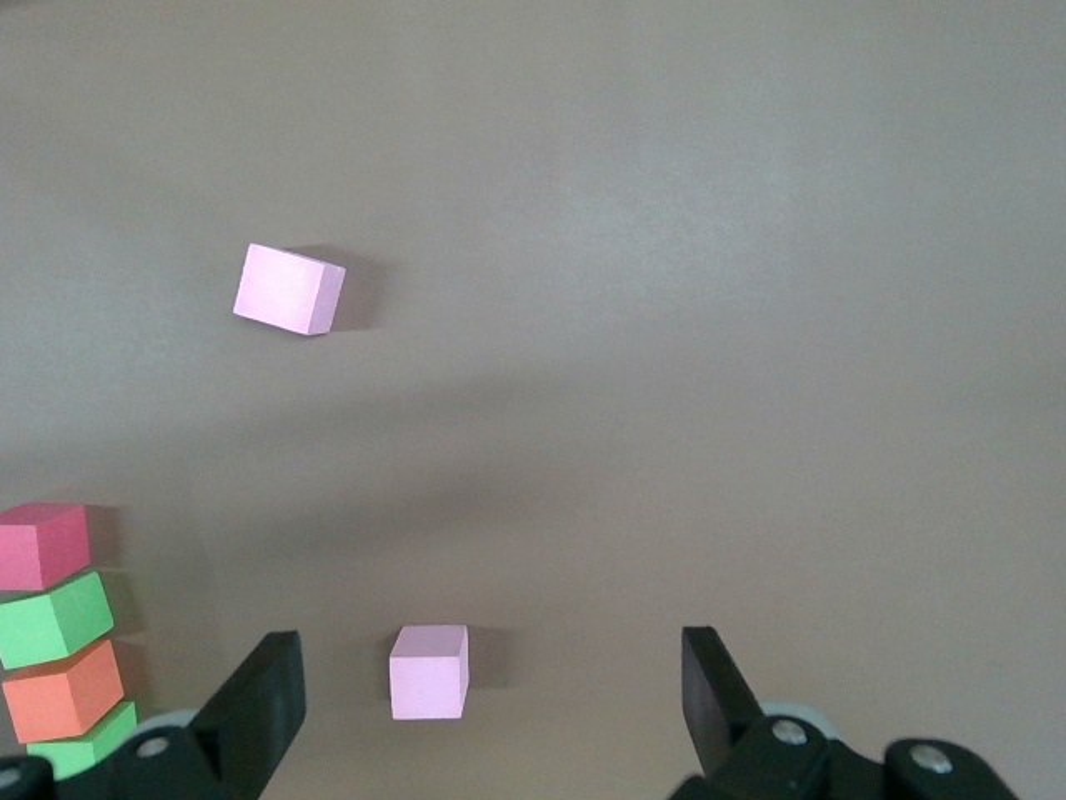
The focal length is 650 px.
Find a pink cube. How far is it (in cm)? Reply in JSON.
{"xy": [287, 290], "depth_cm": 51.6}
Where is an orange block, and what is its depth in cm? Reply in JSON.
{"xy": [57, 699], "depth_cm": 56.7}
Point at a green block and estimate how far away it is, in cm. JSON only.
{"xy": [45, 625], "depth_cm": 55.9}
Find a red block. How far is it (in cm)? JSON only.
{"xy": [42, 534], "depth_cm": 55.3}
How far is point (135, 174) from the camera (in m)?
0.565
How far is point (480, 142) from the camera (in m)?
0.556
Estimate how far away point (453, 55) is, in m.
0.545
